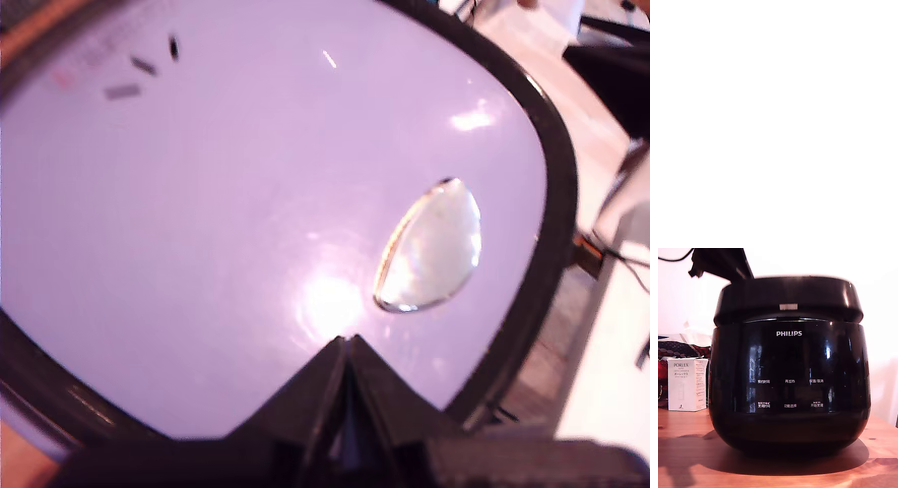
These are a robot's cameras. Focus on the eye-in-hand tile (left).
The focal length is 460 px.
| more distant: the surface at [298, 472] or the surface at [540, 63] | The surface at [540, 63]. |
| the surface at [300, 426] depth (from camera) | 3.3 inches. |
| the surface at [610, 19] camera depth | 62.4 inches. |
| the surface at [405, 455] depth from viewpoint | 2.6 inches. |
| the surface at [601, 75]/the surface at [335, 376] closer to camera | The surface at [335, 376]. |
